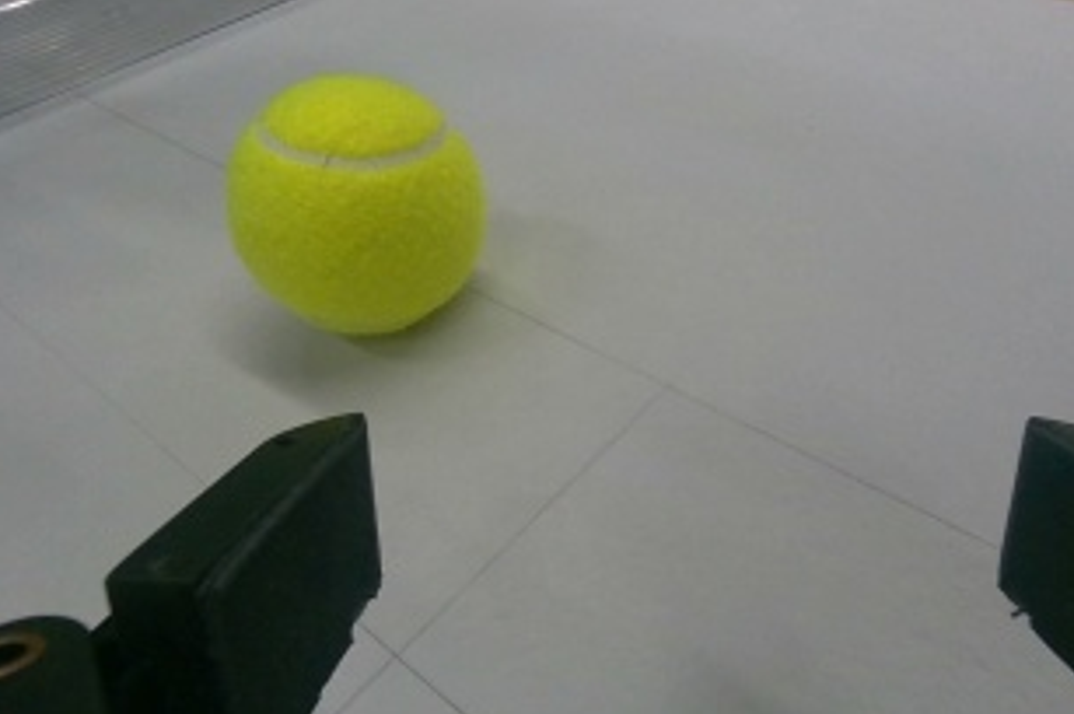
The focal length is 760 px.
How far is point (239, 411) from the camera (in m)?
0.205
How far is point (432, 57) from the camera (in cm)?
35.3
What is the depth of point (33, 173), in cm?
30.7
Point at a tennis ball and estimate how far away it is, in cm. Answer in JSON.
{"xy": [355, 173], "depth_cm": 17.5}
